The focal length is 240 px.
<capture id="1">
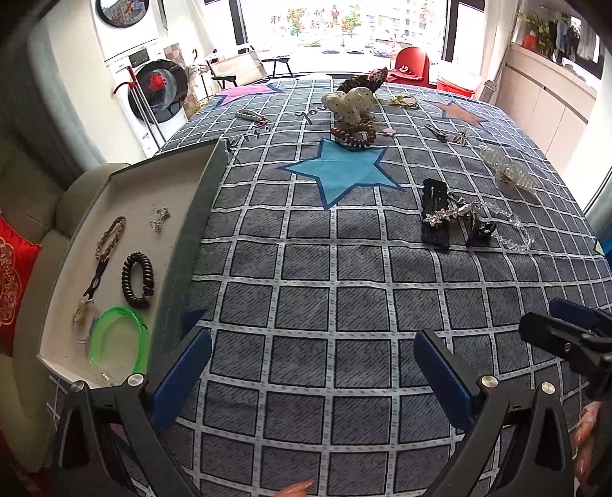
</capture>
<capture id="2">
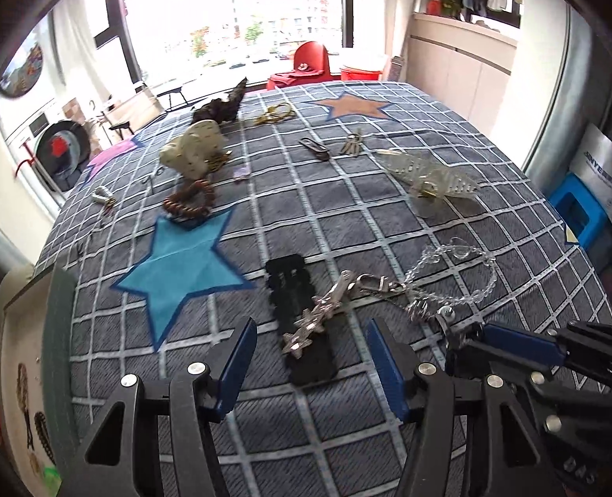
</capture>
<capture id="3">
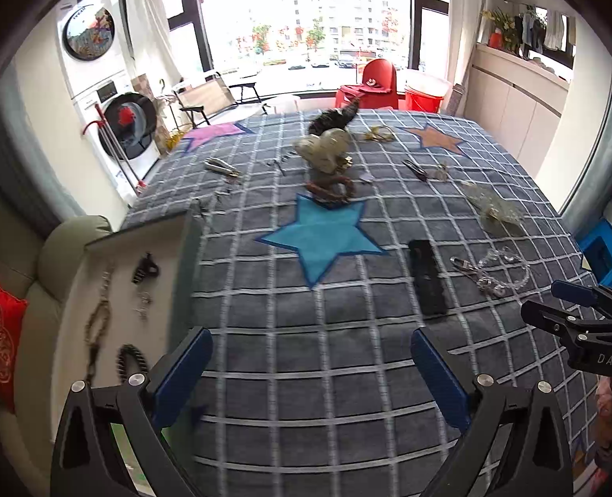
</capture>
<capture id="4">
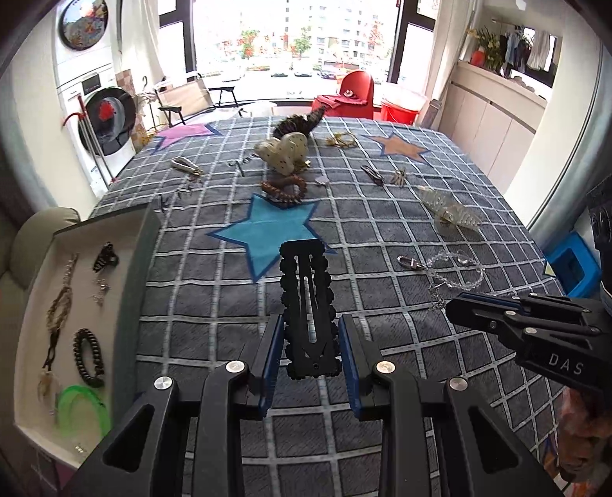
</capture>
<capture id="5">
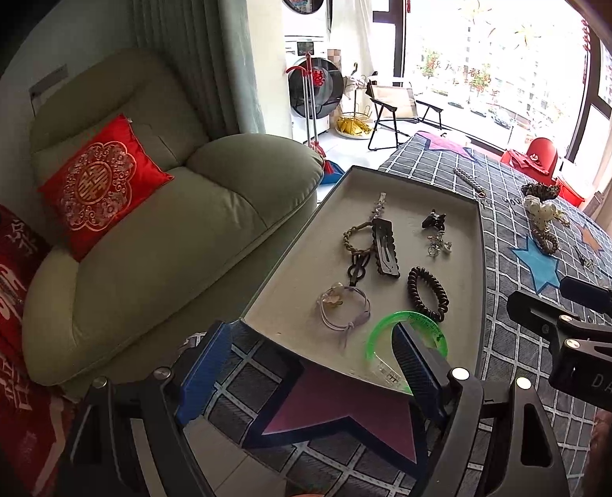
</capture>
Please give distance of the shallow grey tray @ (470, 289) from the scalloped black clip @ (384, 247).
11.7 centimeters.
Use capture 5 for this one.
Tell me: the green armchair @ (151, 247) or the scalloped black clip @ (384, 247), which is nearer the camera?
The scalloped black clip.
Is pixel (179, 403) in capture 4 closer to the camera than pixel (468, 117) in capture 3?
Yes.
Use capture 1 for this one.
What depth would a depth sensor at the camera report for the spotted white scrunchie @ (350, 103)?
29.6 centimeters.
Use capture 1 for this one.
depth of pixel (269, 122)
35.2 centimeters.
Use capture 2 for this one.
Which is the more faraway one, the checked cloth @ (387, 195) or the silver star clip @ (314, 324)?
The checked cloth.
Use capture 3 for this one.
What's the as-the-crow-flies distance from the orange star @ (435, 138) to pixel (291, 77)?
190.3 centimeters.
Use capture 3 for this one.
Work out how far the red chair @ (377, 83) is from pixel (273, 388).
192.6 centimeters.
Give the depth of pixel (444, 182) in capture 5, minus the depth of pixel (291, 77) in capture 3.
-135.0 centimeters.
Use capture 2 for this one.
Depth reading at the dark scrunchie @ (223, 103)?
28.7 centimeters.
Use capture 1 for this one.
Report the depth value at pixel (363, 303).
16.6 centimeters.
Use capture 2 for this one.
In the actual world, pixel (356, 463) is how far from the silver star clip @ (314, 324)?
8.6 centimeters.
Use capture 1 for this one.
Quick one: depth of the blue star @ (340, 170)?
25.7 centimeters.
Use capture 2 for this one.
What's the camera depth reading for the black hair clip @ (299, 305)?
14.2 centimeters.
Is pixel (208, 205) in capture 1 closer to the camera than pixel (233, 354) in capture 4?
No.
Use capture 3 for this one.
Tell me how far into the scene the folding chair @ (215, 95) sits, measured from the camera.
136.4 centimeters.
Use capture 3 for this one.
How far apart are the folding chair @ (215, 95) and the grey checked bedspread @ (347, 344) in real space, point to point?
177.9 centimeters.
